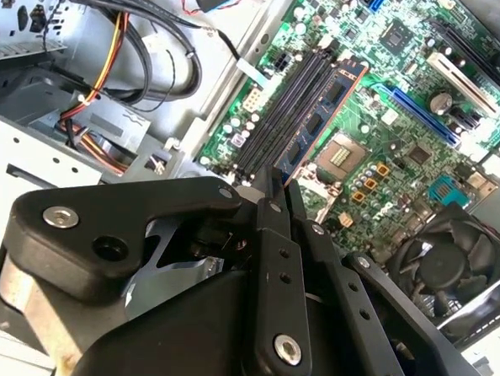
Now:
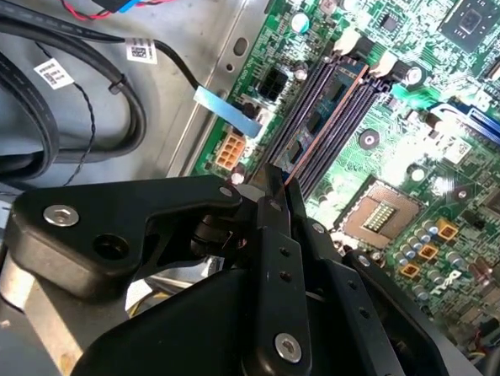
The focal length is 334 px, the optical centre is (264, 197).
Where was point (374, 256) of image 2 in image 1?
[336, 185]
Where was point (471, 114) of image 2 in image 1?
[397, 93]
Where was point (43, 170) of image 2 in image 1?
[137, 101]
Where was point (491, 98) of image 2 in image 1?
[409, 84]
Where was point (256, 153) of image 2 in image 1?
[267, 105]
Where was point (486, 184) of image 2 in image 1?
[407, 140]
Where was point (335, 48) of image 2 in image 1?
[318, 44]
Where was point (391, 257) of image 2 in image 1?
[347, 187]
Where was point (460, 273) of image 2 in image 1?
[392, 204]
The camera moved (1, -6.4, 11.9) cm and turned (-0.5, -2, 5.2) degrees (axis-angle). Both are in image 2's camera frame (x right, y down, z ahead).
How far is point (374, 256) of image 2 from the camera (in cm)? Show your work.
Match in image 1: (336, 185)
Lens distortion: small
With the camera's turn undone = (336, 185) rotated by (0.5, 2, -5.2) degrees = (347, 175)
Shift in y = 175 - 256 = -81 px
Pixels from centre = 175 - 197 = -22 px
Depth = (focal length * move down - pixels from centre * move ahead) / shift = (334 * (-6.4) - (-22) * 11.9) / (-81) = (-2137.6 - (-261.8)) / (-81) = -1875.8 / (-81) = 23.2 cm
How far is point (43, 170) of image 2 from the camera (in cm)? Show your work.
Match in image 1: (137, 101)
Lens distortion: small
With the camera's turn undone = (137, 101) rotated by (0.5, 2, -5.2) degrees = (142, 110)
Shift in x = 142 - 43 = 99 px
Pixels from centre = 142 - 264 = -122 px
Depth = (focal length * move right - pixels from centre * move ahead) / shift = (334 * 1 - (-122) * 11.9) / 99 = (334 - (-1451.8)) / 99 = 1785.8 / 99 = 18.0 cm
